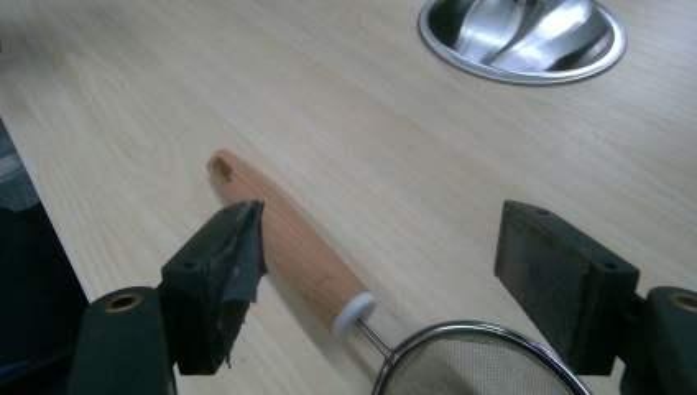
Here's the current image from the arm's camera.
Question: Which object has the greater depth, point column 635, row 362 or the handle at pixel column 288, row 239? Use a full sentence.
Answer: Checking point column 635, row 362 against the handle at pixel column 288, row 239, the farther from the camera turns out to be the handle at pixel column 288, row 239.

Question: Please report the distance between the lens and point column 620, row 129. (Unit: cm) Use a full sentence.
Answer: Point column 620, row 129 appears at a camera distance of 20.4 cm.

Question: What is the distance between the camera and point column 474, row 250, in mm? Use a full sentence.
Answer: Seen from the camera, point column 474, row 250 lies at a depth of 167 mm.

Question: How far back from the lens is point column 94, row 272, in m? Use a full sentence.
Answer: Point column 94, row 272 appears at a camera distance of 0.173 m.

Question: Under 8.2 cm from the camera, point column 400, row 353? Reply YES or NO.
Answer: NO

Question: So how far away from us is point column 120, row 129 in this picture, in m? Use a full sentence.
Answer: Point column 120, row 129 appears at a camera distance of 0.230 m.

